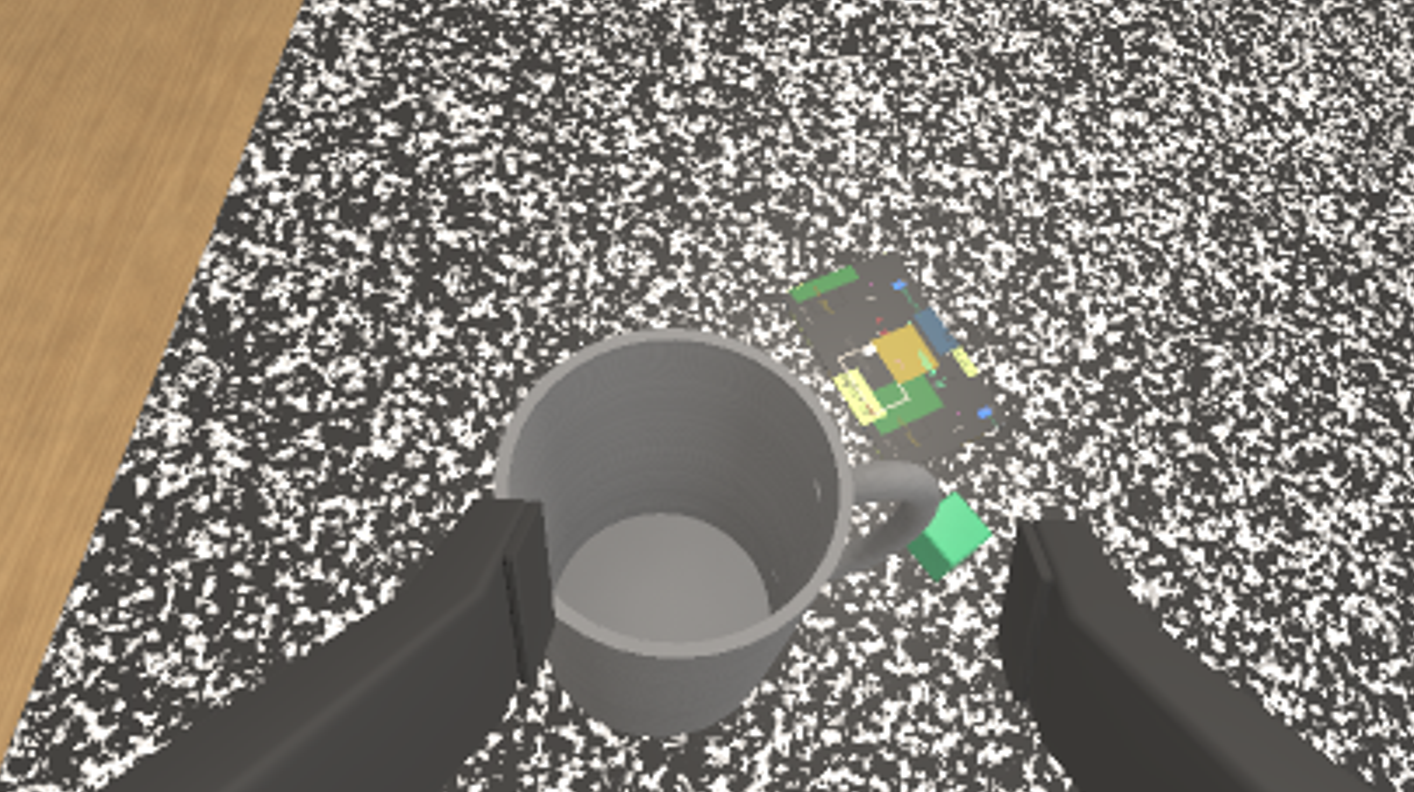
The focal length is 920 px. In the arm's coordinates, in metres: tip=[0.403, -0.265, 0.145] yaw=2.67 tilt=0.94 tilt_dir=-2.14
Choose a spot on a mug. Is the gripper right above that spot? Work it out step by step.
Mug: at (689, 518)
Where the gripper would land, going straight down: (698, 735)
Error right in the image ≈ -0.008 m
Error up in the image ≈ 0.071 m
Image right, in the arm's axes = (cos(yaw), sin(yaw)) = (cos(2.67), sin(2.67)) = (-0.891, 0.454)
Image up, in the arm's axes = (-sin(yaw), cos(yaw)) = (-0.454, -0.891)
Move = error right * image right + error up * image up = -0.008 * (-0.891, 0.454) + 0.071 * (-0.454, -0.891) = (-0.025, -0.067) m
New position = tip + move = (0.403, -0.265) + (-0.025, -0.067) = (0.378, -0.332) m
Length of the move = sqrt((-0.025)^2 + (-0.067)^2) = 0.072 m
Lined up (within 0.02 m)? 0.072 >= 0.02, so no
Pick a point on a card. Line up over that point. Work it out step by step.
Card: at (895, 361)
Where the gripper would land, going straight down: (698, 735)
Error right in the image ≈ 0.065 m
Error up in the image ≈ 0.144 m
Image right, in the arm's axes = (cos(yaw), sin(yaw)) = (cos(2.67), sin(2.67)) = (-0.891, 0.454)
Image up, in the arm's axes = (-sin(yaw), cos(yaw)) = (-0.454, -0.891)
Move = error right * image right + error up * image up = 0.065 * (-0.891, 0.454) + 0.144 * (-0.454, -0.891) = (-0.123, -0.099) m
New position = tip + move = (0.403, -0.265) + (-0.123, -0.099) = (0.280, -0.364) m
Length of the move = sqrt((-0.123)^2 + (-0.099)^2) = 0.158 m
Lined up to begin with (within 0.02 m)? 0.158 >= 0.02, so no
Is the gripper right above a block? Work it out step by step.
Block: at (947, 539)
Where the gripper would land, going straight down: (698, 735)
Error right in the image ≈ 0.076 m
Error up in the image ≈ 0.066 m
Image right, in the arm's axes = (cos(yaw), sin(yaw)) = (cos(2.67), sin(2.67)) = (-0.891, 0.454)
Image up, in the arm's axes = (-sin(yaw), cos(yaw)) = (-0.454, -0.891)
Move = error right * image right + error up * image up = 0.076 * (-0.891, 0.454) + 0.066 * (-0.454, -0.891) = (-0.098, -0.024) m
New position = tip + move = (0.403, -0.265) + (-0.098, -0.024) = (0.305, -0.289) m
Length of the move = sqrt((-0.098)^2 + (-0.024)^2) = 0.101 m
Lined up (within 0.02 m)? 0.101 >= 0.02, so no
